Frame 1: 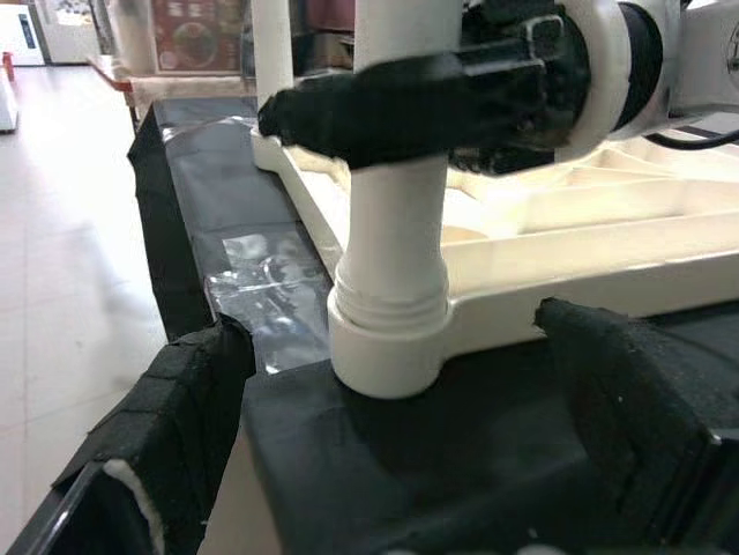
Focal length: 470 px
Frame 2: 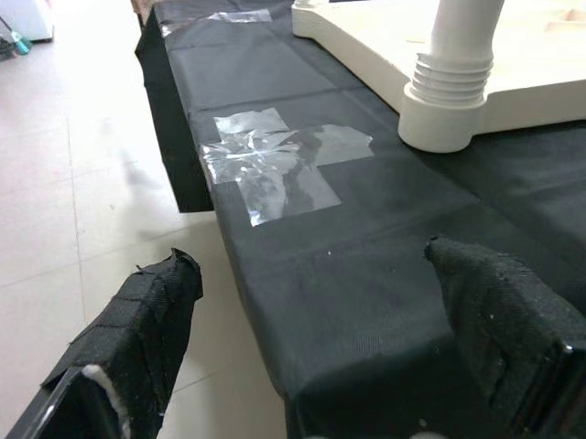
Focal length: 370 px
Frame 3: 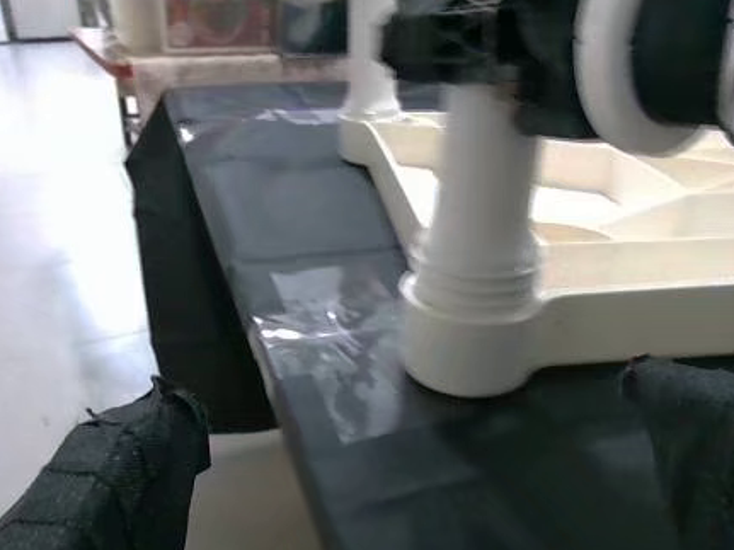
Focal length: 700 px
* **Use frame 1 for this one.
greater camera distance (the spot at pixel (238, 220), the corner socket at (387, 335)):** spot at pixel (238, 220)
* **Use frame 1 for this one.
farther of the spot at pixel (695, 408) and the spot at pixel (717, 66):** spot at pixel (717, 66)
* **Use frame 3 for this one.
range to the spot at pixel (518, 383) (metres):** 0.27
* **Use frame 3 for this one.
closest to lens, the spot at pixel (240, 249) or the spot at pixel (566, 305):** spot at pixel (566, 305)
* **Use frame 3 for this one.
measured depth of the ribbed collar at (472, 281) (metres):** 0.25
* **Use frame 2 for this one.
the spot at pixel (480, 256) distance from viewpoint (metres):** 0.08
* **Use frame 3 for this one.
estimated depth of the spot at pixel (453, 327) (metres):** 0.26
